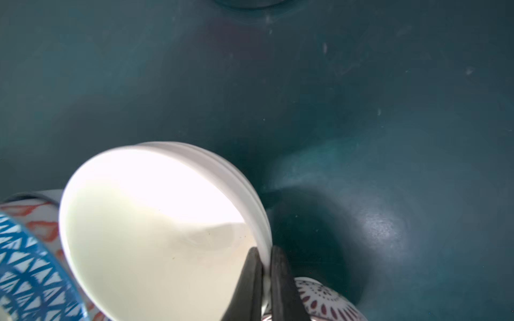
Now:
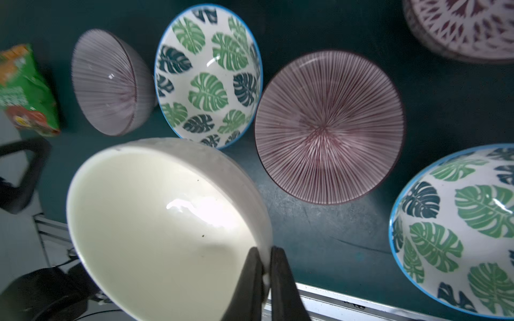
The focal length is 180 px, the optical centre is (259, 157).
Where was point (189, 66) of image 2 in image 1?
out of view
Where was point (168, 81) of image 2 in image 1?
out of view
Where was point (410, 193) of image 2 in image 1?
out of view
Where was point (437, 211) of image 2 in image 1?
out of view
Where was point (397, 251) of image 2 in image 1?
out of view
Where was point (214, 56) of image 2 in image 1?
out of view
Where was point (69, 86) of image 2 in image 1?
out of view
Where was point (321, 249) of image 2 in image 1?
out of view
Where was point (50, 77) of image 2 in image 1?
out of view
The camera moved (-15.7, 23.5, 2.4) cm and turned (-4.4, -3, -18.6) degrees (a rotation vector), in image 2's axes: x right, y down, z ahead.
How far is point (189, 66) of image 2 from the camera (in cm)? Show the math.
Same point in image 1: out of view, so can't triangulate
Estimated depth ≈ 21.0 cm
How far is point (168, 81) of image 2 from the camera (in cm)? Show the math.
Same point in image 1: out of view, so can't triangulate
Estimated depth ≈ 20.0 cm
